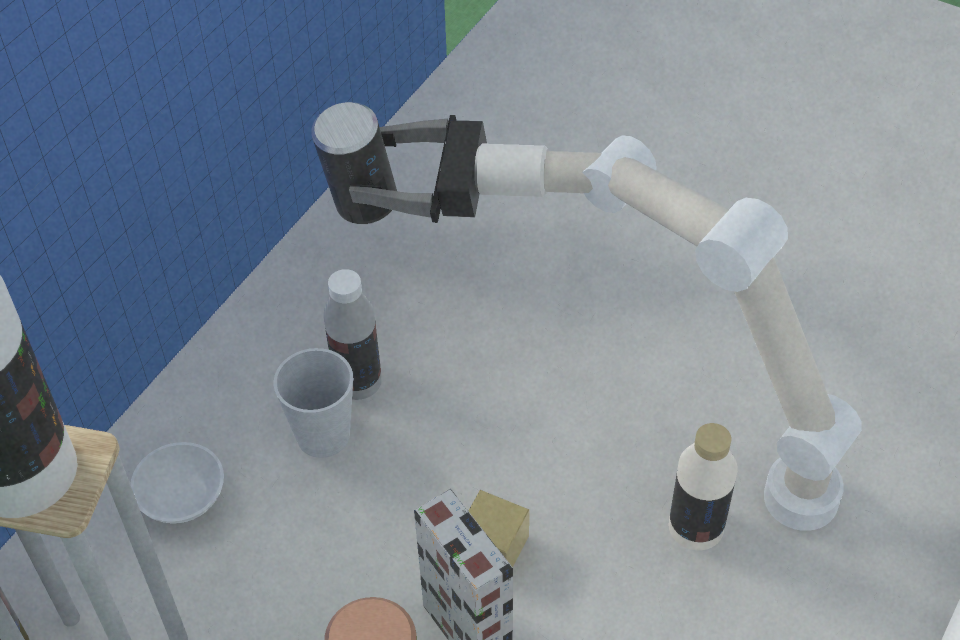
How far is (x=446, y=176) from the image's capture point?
143.3 centimetres

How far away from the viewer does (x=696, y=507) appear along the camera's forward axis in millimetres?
1286

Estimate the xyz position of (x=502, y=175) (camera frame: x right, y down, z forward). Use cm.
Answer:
(2.2, -14.1, 143.3)

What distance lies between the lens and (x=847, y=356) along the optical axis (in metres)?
1.476

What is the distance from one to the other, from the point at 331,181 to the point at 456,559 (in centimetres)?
47.3

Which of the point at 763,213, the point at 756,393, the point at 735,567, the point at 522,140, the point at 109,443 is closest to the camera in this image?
the point at 109,443

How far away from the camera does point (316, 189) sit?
219.1 cm

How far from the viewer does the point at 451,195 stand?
56.26 inches

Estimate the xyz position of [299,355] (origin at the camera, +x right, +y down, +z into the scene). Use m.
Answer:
(-0.169, 0.033, 1.375)

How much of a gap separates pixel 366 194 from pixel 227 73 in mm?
491

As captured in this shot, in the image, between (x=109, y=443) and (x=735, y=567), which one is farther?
(x=735, y=567)

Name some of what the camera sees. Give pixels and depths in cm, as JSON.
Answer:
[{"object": "can", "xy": [352, 158], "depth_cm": 142.7}]

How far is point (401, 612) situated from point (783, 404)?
37.0 cm

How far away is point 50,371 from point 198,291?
0.285m

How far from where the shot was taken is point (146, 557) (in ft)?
3.827

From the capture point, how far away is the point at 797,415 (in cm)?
125.6

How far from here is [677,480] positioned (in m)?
1.289
